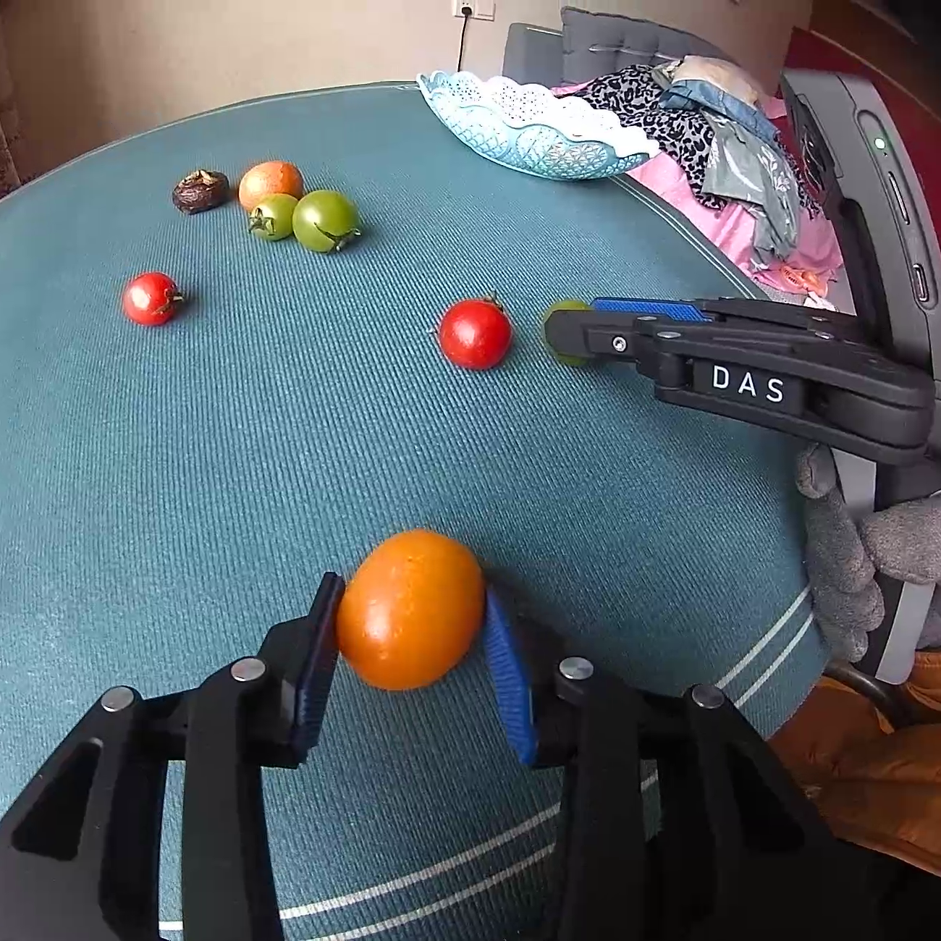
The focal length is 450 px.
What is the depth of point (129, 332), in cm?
17.8
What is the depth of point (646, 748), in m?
0.061
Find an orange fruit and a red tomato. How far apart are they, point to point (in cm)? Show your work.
Orange fruit: pixel (411, 609), depth ≈ 9.7 cm
Red tomato: pixel (475, 334), depth ≈ 16.2 cm
Difference across the image ≈ 8.7 cm
Depth difference = 16.2 − 9.7 = 6.5 cm
Straight-line distance = √(difference across the image² + depth difference²) = √(8.7² + 6.5²) = 10.9 cm
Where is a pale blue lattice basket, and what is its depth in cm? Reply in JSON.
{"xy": [523, 129], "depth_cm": 22.3}
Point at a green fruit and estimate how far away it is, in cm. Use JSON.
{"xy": [270, 220], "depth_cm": 19.8}
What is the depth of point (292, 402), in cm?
16.4
